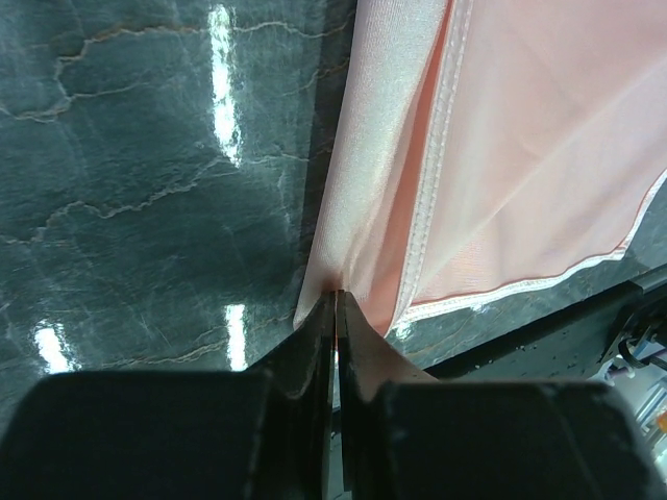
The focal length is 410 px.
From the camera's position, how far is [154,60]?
8.6cm

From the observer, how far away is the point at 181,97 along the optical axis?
0.092m

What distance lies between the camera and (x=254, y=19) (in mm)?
91

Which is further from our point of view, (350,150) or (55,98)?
(350,150)

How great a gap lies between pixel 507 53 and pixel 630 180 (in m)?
0.144

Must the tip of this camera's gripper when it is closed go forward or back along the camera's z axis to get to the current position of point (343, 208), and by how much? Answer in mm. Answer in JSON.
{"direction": "back", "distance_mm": 18}

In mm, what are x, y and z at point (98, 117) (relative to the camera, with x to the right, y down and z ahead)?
(-51, -29, 86)

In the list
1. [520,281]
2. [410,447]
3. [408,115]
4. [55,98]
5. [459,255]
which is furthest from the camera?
[520,281]

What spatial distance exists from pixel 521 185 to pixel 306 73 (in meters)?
0.115

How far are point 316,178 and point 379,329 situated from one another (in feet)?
0.271

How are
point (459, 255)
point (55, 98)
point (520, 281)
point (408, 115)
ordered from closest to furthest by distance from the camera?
point (55, 98) < point (408, 115) < point (459, 255) < point (520, 281)

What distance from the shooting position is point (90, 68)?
81mm

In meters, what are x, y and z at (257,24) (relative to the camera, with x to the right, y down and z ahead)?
(-0.019, -0.052, 0.092)

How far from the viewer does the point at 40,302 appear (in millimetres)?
100

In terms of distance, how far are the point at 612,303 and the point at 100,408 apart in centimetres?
38.9

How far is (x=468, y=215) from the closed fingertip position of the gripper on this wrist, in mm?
67

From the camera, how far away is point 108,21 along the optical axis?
0.258ft

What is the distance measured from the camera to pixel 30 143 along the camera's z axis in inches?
3.24

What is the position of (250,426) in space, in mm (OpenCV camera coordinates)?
(-8, 16, 37)

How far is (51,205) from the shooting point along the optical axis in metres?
0.090

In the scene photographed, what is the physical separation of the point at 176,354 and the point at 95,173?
6.4 cm

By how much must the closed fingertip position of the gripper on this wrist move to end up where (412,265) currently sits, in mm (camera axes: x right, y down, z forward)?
(31, -13, 15)

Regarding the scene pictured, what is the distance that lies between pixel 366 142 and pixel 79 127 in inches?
2.88

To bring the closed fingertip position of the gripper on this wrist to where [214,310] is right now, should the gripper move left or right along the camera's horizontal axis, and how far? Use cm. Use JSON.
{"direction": "left", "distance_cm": 3.8}

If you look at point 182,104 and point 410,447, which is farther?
point 182,104

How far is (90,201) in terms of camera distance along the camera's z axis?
0.307 feet

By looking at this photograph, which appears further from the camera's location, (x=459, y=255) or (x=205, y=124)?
(x=459, y=255)
